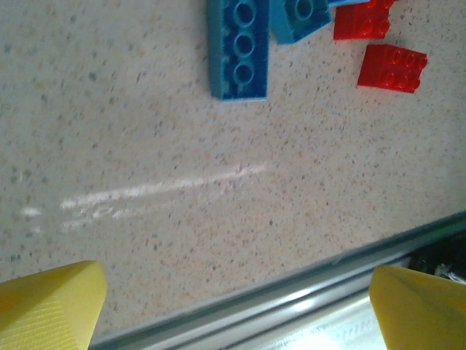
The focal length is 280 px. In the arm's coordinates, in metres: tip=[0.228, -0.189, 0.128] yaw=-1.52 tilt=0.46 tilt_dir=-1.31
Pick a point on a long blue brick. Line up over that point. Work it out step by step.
Long blue brick: at (239, 47)
Going straight down, the gripper lands at: (162, 166)
Error right in the picture ≈ 0.047 m
Error up in the picture ≈ 0.075 m
Picture right, in the arm's axes = (cos(yaw), sin(yaw)) = (cos(-1.52), sin(-1.52)) = (0.051, -0.999)
Picture up, in the arm's axes = (-sin(yaw), cos(yaw)) = (0.999, 0.051)
Move = error right × picture right + error up × picture up = 0.047 × (0.051, -0.999) + 0.075 × (0.999, 0.051) = (0.077, -0.043) m
Target = tip + move = (0.228, -0.189) + (0.077, -0.043) = (0.305, -0.232) m
Length of the move = √(0.077² + (-0.043)²) = 0.088 m
Lined up before the move (within 0.02 m)? 0.088 ≥ 0.02, so no
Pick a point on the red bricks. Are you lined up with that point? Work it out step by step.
Red bricks: at (392, 67)
Going straight down, the gripper lands at: (162, 166)
Error right in the picture ≈ 0.177 m
Error up in the picture ≈ 0.063 m
Picture right, in the arm's axes = (cos(yaw), sin(yaw)) = (cos(-1.52), sin(-1.52)) = (0.051, -0.999)
Picture up, in the arm's axes = (-sin(yaw), cos(yaw)) = (0.999, 0.051)
Move = error right × picture right + error up × picture up = 0.177 × (0.051, -0.999) + 0.063 × (0.999, 0.051) = (0.072, -0.174) m
Target = tip + move = (0.228, -0.189) + (0.072, -0.174) = (0.300, -0.363) m
Length of the move = √(0.072² + (-0.174)²) = 0.188 m
Lined up (within 0.02 m)? 0.188 ≥ 0.02, so no
